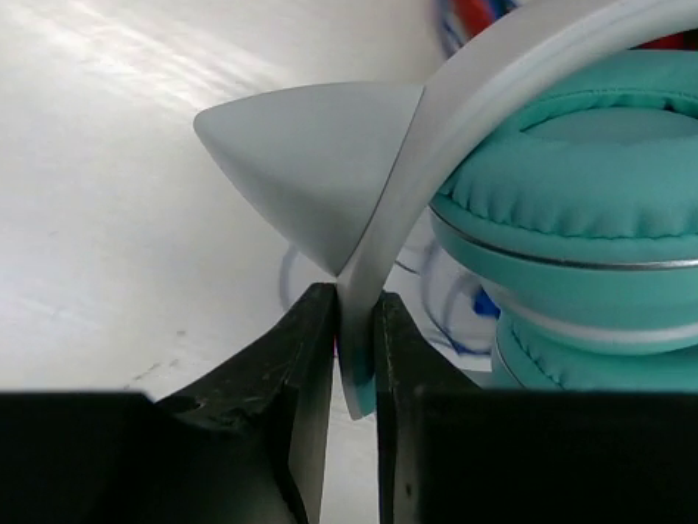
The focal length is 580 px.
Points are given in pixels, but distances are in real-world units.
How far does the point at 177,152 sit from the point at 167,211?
2.7 cm

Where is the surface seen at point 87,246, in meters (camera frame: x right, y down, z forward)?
(-0.117, -0.007, 0.264)

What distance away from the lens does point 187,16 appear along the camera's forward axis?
9.80 inches

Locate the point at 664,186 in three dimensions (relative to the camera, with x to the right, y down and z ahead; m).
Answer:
(0.057, -0.014, 0.101)

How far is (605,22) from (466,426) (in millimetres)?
93

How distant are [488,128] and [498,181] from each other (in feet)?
0.035

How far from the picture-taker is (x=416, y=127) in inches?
4.69

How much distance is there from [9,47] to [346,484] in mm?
261

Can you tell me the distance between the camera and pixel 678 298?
10.5cm

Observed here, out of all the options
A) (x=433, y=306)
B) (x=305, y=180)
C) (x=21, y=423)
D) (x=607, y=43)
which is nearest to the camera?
(x=21, y=423)

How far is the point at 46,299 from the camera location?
0.266 meters

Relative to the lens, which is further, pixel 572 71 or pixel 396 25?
pixel 396 25

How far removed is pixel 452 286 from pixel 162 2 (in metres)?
0.190

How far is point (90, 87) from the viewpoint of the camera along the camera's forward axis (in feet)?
0.816

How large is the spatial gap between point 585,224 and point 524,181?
1.4cm

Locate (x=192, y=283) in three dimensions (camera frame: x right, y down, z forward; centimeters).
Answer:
(-7.3, 1.0, 27.5)

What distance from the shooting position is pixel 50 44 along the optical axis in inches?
9.55

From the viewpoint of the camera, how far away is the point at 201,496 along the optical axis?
5.4 centimetres

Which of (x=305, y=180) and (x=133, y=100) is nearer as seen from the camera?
(x=305, y=180)

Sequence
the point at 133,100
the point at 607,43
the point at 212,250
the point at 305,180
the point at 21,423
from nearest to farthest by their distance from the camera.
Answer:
the point at 21,423 → the point at 607,43 → the point at 305,180 → the point at 133,100 → the point at 212,250

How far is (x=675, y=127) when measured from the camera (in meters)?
0.122

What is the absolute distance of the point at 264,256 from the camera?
278 millimetres

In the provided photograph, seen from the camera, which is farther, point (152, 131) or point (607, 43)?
point (152, 131)
